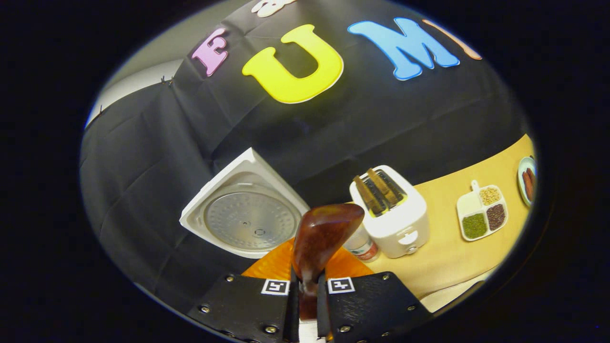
Question: Given 30 centimeters, is the point at (261, 170) nearer the camera than that?
Answer: yep

Question: Which of the point at (257, 239) and the point at (306, 281) is at the greater distance from the camera?
Answer: the point at (257, 239)

Question: Any idea how far the point at (221, 103) is from the point at (257, 239)?
Answer: I'd say 63.9 centimeters.

Question: What distance separates the point at (221, 103) from the camera?
Answer: 54.1 centimeters, roughly.

Question: So how far away from us is the point at (335, 123) in this picture?
Answer: I'd say 46.2 centimeters.

Question: Work out how far the point at (274, 100) is from the camera's viewpoint.
Answer: The depth is 46.7 centimeters.

